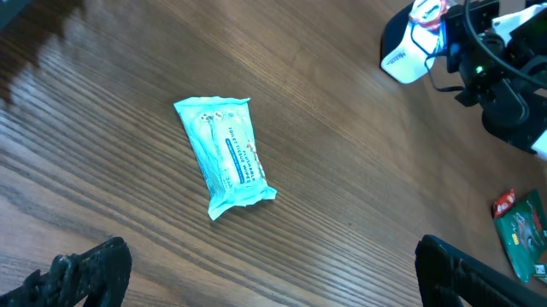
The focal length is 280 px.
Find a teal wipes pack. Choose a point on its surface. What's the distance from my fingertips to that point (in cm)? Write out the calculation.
Where the fingertips would meet: pixel (271, 252), depth ≈ 9.5 cm
Teal wipes pack: pixel (215, 116), depth ≈ 28.5 cm
Forward = object depth − fingertip depth = 28.5 − 9.5 = 19.0 cm
Right of the fingertips ≈ -5.9 cm
Down from the fingertips ≈ -7.3 cm
Straight-line distance = √(forward² + right² + down²) = √(19.0² + (-5.9)² + (-7.3)²) = 21.2 cm
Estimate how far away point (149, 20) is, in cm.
30.3
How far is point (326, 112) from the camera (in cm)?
41.5
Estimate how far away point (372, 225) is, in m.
0.406
